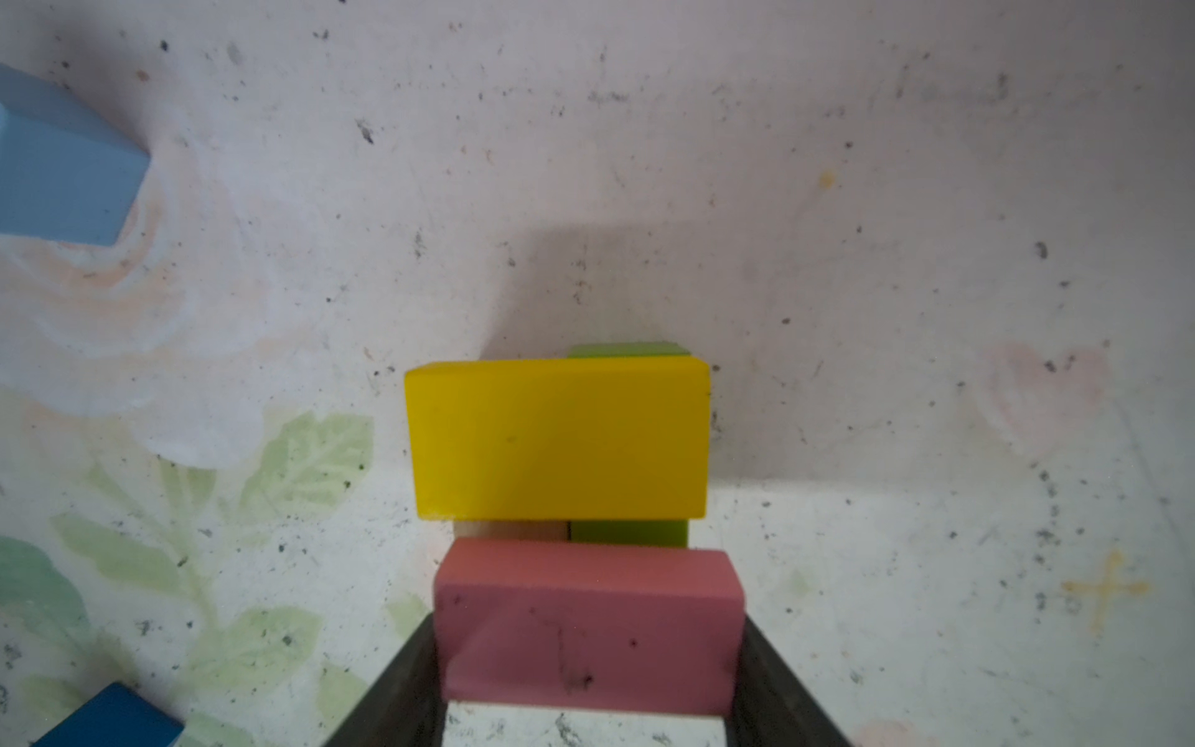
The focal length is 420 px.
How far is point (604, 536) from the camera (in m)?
0.095
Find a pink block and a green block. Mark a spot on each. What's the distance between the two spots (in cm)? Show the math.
Pink block: at (566, 626), depth: about 8.1 cm
Green block: at (666, 533), depth: about 9.4 cm
Gap in the image plane: about 2.5 cm
Depth gap = 9.4 - 8.1 = 1.3 cm
Straight-line distance = sqrt(gap in the image plane^2 + depth gap^2) = sqrt(2.5^2 + 1.3^2) = 2.8 cm
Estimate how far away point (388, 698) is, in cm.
6.4
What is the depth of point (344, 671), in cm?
14.9
